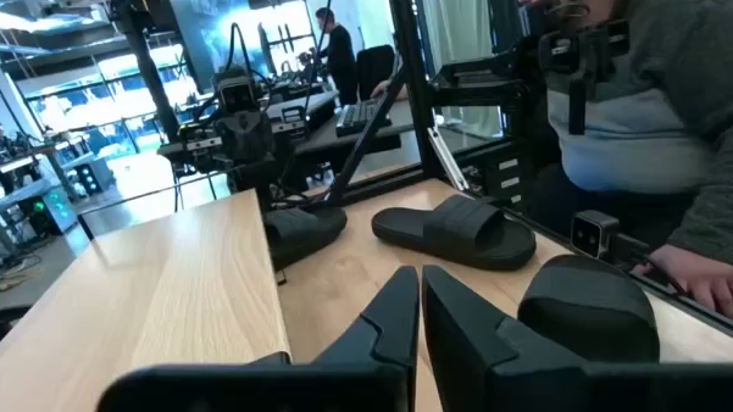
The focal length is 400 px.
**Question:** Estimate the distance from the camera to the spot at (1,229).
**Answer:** roughly 11.5 ft

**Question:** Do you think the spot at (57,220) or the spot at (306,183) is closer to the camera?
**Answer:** the spot at (306,183)

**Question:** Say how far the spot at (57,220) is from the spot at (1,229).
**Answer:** roughly 1.5 ft

